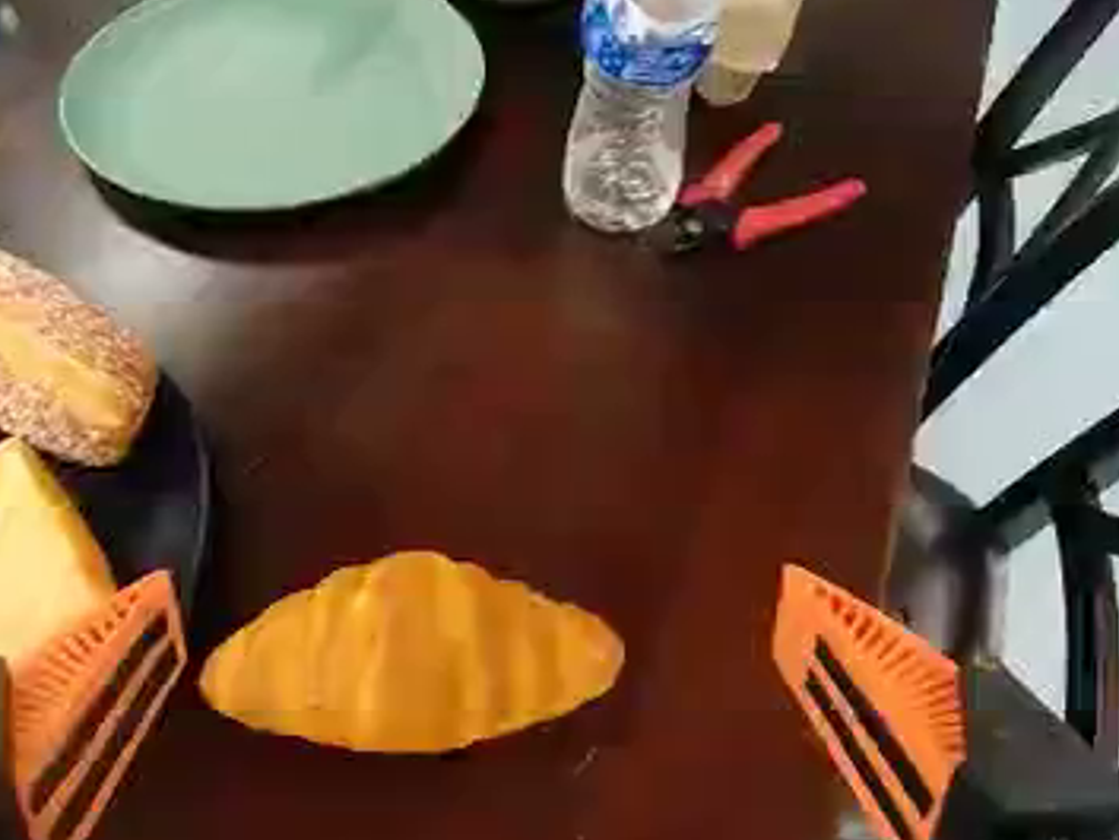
Q: Tell me how wide the golden croissant at pixel 413,654 is. Report lengths in metres.
A: 0.064 m
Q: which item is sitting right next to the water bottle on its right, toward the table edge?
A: A hand tool with red handles is right beside the bottle's base.
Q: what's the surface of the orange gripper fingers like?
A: They have long slots cut through them and a row of thin ribs along one edge.
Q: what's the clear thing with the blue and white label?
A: It's a plastic water bottle.
Q: Measure the golden croissant at pixel 413,654 for me, longest side. Report lengths in metres.
A: Looks like 0.140 m.
